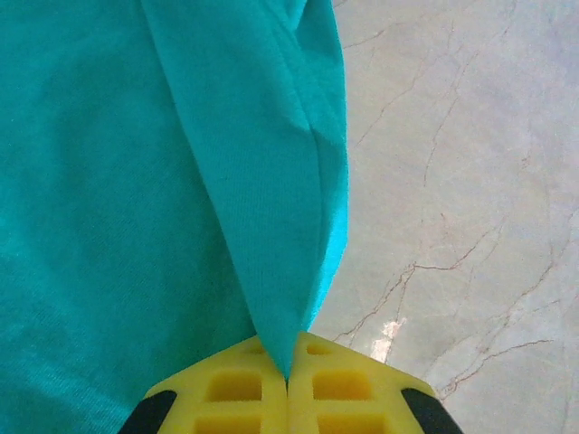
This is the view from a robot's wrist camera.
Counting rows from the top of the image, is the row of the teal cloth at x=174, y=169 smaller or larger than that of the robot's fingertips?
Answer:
smaller
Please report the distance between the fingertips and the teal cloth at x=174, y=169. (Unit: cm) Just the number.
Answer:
5.9
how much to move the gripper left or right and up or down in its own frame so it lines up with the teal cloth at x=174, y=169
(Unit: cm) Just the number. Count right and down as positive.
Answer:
[-3.2, -4.1]
